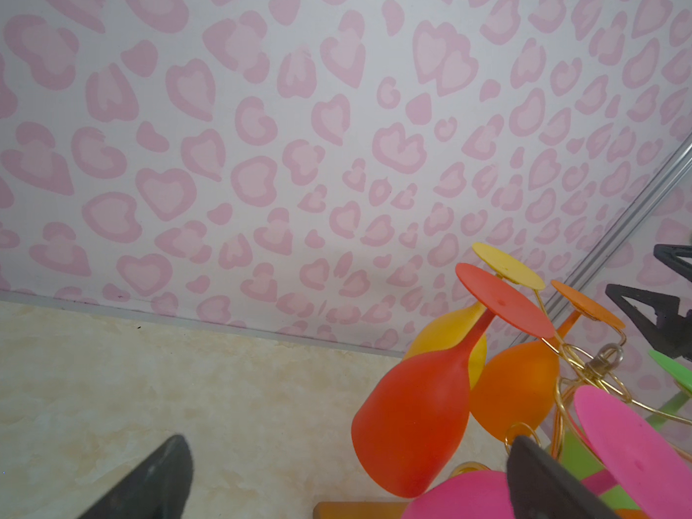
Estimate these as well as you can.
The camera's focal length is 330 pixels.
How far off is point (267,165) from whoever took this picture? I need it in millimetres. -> around 483 mm
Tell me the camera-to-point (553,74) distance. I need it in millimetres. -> around 552 mm
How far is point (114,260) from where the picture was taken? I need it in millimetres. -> around 482 mm
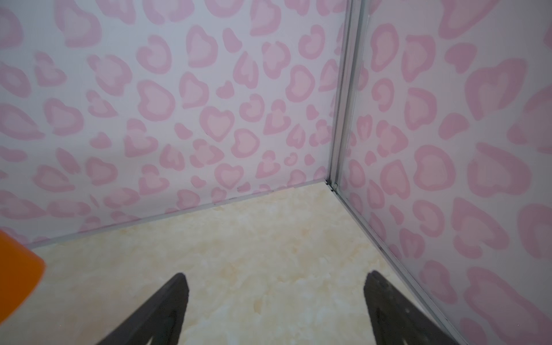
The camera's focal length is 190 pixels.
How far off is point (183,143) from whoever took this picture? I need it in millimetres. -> around 430 mm
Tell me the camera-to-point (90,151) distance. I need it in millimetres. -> around 390 mm
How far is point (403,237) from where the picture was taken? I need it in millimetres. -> around 388 mm
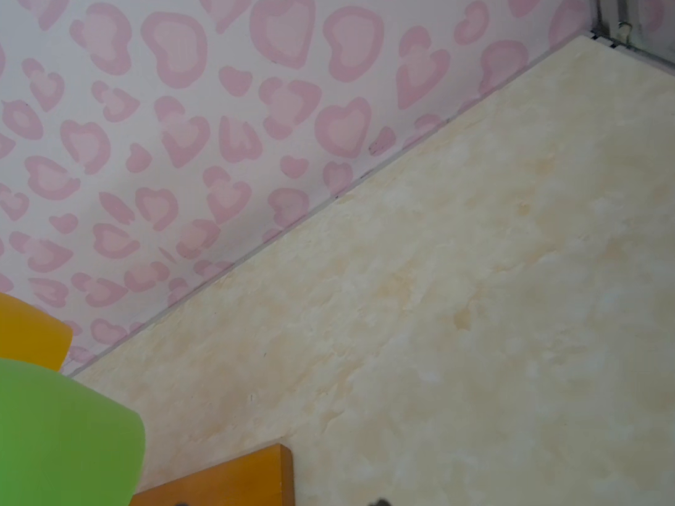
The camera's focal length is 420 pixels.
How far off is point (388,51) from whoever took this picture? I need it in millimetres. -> around 508 mm
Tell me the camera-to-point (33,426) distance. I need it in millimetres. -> around 148 mm
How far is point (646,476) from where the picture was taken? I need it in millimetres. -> around 252 mm
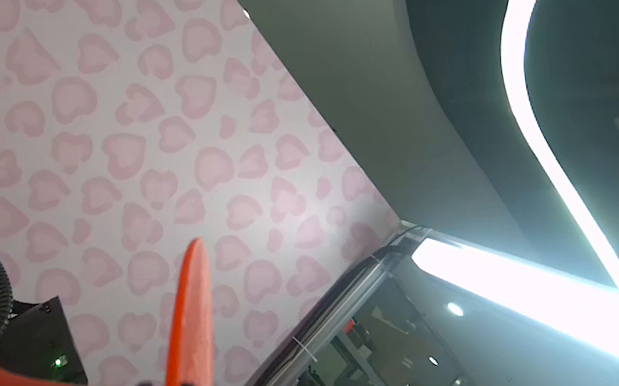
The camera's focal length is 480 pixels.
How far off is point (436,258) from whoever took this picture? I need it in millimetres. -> around 843 mm
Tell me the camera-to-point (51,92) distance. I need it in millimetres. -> around 645 mm
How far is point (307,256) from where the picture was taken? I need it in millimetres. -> around 902 mm
